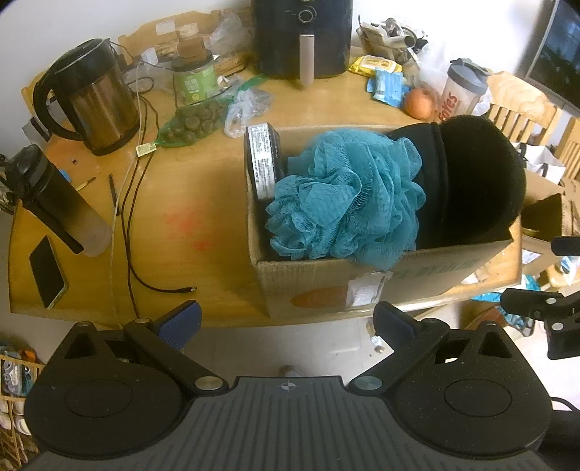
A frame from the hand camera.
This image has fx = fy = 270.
Query: Is the round table seen at [189, 232] at less than 16 centimetres from the camera?
[A] Yes
[B] No
Result: [B]
Query: Is the labelled tin seen at [262, 161] at less than 10 centimetres from the camera?
[A] Yes
[B] No
Result: [B]
Query: Is the teal loofah seen at [344, 202] at less than 8.6 centimetres from the camera?
[A] No
[B] Yes
Result: [A]
Query: Is the point at [348, 445] at less than 3 centimetres from the camera?
[A] Yes
[B] No
Result: [B]
